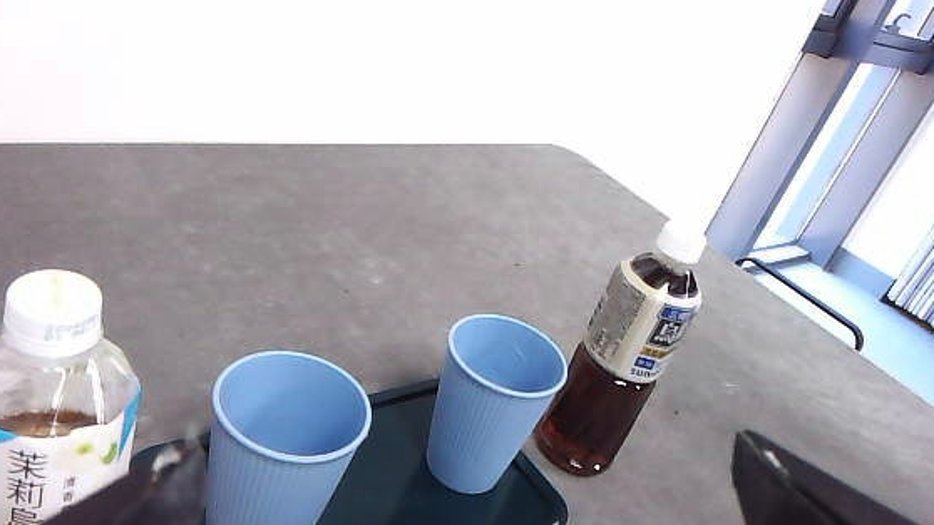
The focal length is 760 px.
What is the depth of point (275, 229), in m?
0.762
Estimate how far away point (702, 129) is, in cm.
164.7
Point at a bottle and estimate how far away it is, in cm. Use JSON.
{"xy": [650, 300], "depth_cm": 52.1}
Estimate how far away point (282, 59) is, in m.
0.869
